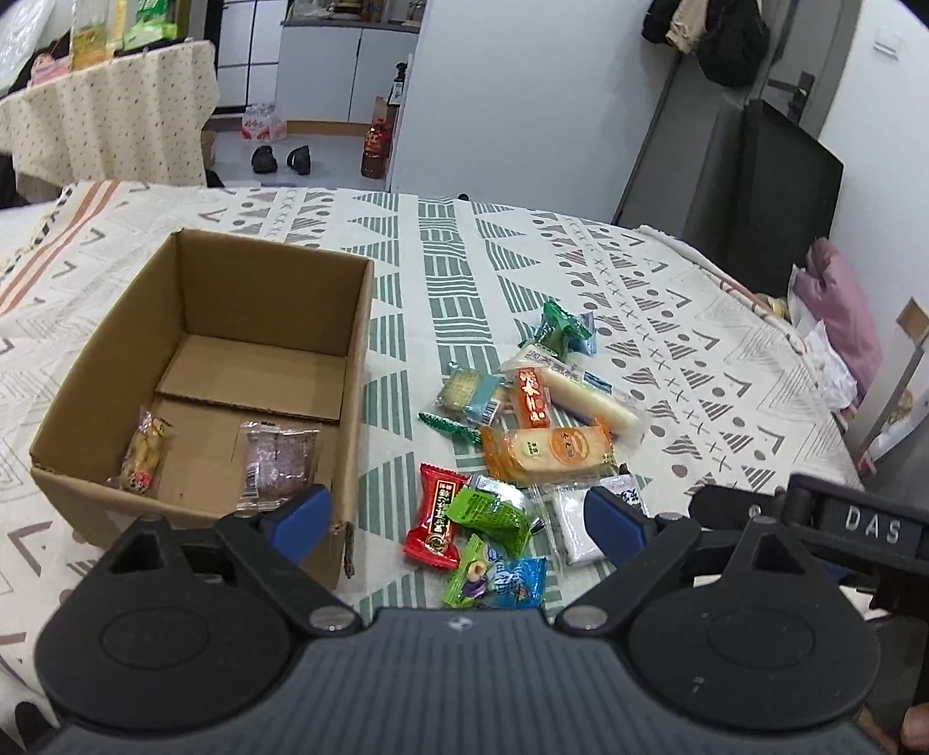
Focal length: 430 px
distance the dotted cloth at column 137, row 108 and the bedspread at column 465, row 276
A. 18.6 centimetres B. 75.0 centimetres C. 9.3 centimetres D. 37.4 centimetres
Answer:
B. 75.0 centimetres
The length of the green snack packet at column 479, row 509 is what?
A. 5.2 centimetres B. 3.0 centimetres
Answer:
A. 5.2 centimetres
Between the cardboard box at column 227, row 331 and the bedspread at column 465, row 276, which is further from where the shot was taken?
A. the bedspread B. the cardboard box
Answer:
A. the bedspread
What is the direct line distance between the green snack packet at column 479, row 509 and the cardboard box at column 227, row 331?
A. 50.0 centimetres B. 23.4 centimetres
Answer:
B. 23.4 centimetres
